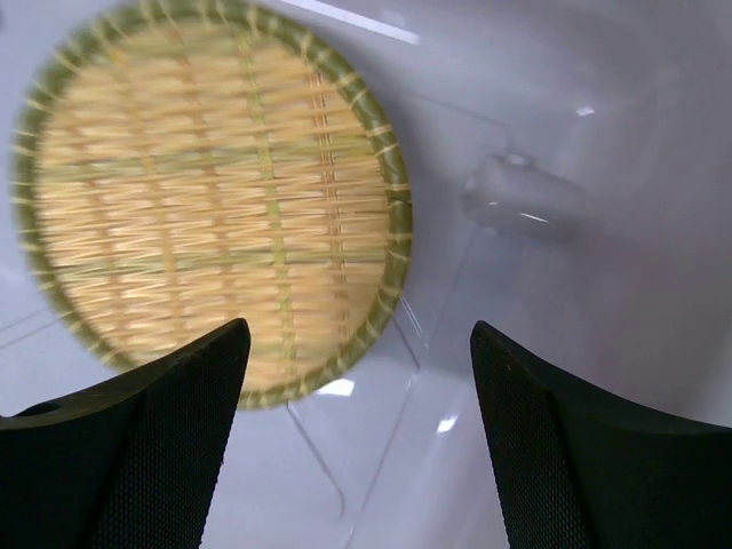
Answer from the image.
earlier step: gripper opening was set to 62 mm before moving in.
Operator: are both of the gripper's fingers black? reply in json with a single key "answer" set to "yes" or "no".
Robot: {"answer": "yes"}
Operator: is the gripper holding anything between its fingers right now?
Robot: no, there's nothing held between the fingers.
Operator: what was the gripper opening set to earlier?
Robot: it was set to 62 mm.
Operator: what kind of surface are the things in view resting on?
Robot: they're on a smooth, shiny, pale greyish surface with some thin grooves or lines in it.
Operator: I'm aiming for the round yellow woven plate at (206,206): left or right from here?
Robot: Left
